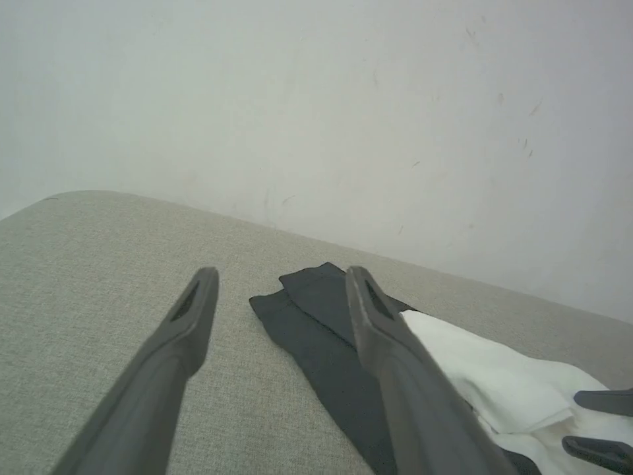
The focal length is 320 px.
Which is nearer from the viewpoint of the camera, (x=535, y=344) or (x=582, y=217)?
(x=535, y=344)

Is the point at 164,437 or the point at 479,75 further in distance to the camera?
the point at 479,75

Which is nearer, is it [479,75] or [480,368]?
[480,368]

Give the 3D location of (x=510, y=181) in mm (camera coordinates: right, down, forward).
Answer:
(343, -101, 596)

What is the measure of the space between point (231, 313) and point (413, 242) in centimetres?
46.4

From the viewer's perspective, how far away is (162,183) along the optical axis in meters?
0.587

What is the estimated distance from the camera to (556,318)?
46.8 cm

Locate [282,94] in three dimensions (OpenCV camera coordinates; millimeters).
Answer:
(-56, -230, 516)

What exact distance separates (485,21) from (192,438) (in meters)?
0.609

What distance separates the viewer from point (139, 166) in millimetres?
569

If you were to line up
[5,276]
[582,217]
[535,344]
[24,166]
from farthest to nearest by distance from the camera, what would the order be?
[582,217], [24,166], [535,344], [5,276]

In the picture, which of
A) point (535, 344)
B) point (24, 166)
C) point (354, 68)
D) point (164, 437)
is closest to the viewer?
point (164, 437)

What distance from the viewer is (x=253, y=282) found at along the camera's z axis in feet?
1.075

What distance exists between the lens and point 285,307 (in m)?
0.299

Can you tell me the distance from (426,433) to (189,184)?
60.3cm

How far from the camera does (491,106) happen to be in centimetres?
53.1

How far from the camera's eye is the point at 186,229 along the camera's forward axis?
0.393 meters

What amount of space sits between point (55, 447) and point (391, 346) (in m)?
0.202

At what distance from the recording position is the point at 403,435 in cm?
6.5

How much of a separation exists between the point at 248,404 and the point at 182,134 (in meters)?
0.476

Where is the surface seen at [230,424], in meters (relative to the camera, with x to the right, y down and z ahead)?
(-0.054, 0.117, 0.200)

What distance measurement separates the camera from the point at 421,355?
0.074 meters

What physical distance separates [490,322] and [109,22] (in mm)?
677
